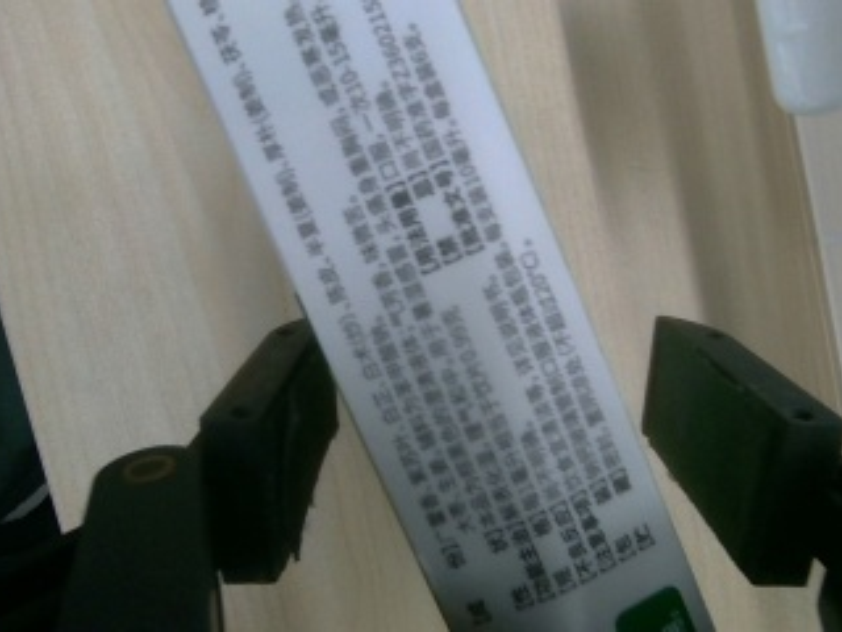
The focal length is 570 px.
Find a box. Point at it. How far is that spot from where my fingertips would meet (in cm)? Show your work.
Where the fingertips would meet: at (483, 349), depth ≈ 11.2 cm
Box: at (409, 238), depth ≈ 5.7 cm
Ahead = object depth - fingertip depth = 5.7 - 11.2 = -5.5 cm
Right of the fingertips ≈ -1.2 cm
Down from the fingertips ≈ -1.4 cm
Straight-line distance = sqrt(ahead^2 + right^2 + down^2) = sqrt((-5.5)^2 + (-1.2)^2 + (-1.4)^2) = 5.8 cm
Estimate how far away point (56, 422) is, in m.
0.15
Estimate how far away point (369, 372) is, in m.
0.06
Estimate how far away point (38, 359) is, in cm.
14.9
